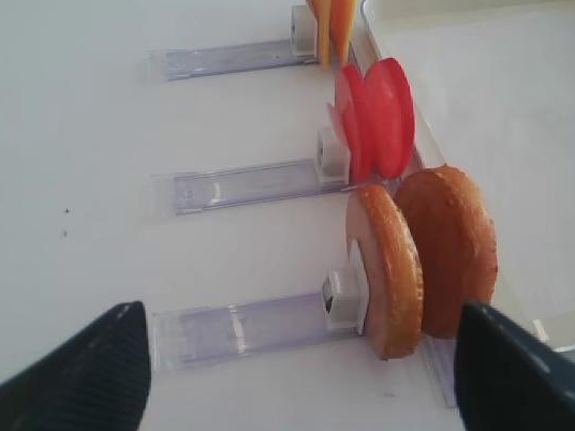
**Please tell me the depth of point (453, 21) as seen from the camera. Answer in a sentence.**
In camera coordinates, point (453, 21) has a depth of 0.513m.

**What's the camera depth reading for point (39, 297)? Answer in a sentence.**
The distance between the lens and point (39, 297) is 0.350m.

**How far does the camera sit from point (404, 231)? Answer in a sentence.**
Measured from the camera, point (404, 231) is 0.258m away.

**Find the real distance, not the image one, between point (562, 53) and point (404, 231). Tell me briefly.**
Straight-line distance, point (562, 53) to point (404, 231): 0.335m.

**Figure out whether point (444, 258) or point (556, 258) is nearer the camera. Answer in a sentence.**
Comparing how far point (556, 258) and point (444, 258) are from the camera, the nearer is point (444, 258).

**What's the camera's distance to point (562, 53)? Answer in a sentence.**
Relative to the camera, point (562, 53) sits at a depth of 0.480m.

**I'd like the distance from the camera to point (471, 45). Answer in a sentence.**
Judging by eye, point (471, 45) is 0.492m from the camera.

